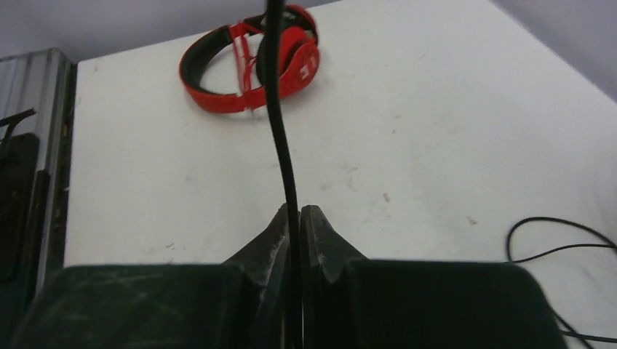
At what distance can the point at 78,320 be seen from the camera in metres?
0.030

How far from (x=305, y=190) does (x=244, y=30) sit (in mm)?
272

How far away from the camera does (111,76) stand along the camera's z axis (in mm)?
480

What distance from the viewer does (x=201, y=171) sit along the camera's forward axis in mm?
380

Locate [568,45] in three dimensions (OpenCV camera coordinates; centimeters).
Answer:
(39.3, -19.2, 46.7)

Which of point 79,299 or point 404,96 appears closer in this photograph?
point 79,299

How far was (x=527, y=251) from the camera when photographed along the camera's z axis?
0.315m

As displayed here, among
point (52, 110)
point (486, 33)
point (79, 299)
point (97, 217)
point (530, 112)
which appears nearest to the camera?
point (79, 299)

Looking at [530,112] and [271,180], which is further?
[530,112]

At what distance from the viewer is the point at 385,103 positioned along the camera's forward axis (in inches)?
16.92

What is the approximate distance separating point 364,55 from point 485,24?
22.0cm

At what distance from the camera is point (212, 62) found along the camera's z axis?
1.603 feet

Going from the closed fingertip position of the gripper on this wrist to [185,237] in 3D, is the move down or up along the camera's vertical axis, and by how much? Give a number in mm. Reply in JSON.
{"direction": "down", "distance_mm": 50}

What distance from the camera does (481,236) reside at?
12.80 inches

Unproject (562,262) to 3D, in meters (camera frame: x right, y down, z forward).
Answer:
(0.253, 0.088, 0.308)

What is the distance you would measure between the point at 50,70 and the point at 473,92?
0.637 metres

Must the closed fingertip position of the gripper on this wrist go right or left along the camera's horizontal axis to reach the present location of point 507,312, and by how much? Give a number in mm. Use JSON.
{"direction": "right", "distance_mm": 23}

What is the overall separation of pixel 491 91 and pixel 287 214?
0.430 metres

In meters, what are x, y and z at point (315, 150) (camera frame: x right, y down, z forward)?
(0.011, -0.029, 0.392)

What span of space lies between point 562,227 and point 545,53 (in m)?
0.298

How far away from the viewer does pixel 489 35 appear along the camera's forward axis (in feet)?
1.648

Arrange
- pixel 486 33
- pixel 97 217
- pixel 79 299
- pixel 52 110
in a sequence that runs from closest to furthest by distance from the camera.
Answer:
pixel 79 299 < pixel 97 217 < pixel 52 110 < pixel 486 33

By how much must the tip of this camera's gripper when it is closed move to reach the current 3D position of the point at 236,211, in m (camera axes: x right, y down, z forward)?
(-0.075, 0.024, 0.201)

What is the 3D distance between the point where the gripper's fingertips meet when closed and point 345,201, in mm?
209

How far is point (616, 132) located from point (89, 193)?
0.650 metres

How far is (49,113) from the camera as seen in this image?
0.438 meters
